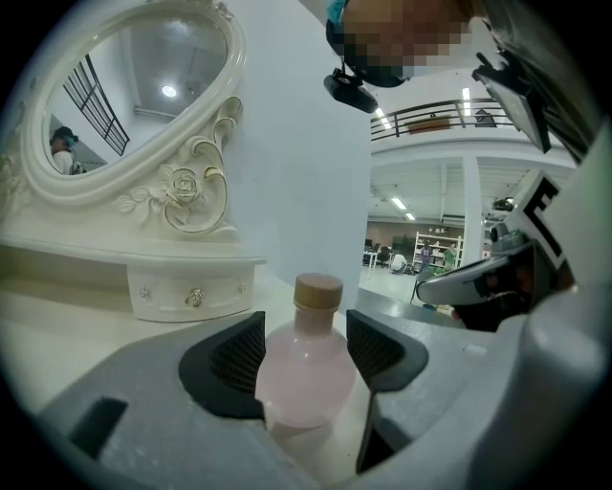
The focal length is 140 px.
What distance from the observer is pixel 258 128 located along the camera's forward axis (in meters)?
0.311

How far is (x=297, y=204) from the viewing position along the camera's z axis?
1.422ft

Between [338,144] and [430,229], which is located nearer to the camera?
[338,144]

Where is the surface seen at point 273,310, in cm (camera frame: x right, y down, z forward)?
(-5.5, 11.6, 23.0)

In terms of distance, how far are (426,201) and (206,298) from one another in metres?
5.333

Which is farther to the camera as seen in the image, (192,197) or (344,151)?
(344,151)

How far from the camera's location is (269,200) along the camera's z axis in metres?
0.371

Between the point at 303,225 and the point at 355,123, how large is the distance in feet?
2.069

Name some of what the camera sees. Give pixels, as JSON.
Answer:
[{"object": "ornate white vanity mirror", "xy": [123, 104]}, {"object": "small container", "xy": [304, 373]}]

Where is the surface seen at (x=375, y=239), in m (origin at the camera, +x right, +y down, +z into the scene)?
(2.571, -0.122, 5.047)

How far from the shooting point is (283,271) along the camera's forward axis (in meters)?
0.428

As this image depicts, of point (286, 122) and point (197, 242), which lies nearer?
point (197, 242)

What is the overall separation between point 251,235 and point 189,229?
147 millimetres

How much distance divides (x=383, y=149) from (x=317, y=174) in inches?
114.14

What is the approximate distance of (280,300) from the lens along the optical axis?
0.271 m

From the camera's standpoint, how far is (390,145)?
2241 mm

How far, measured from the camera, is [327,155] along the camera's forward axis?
48.9cm

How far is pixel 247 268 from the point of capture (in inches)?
7.96
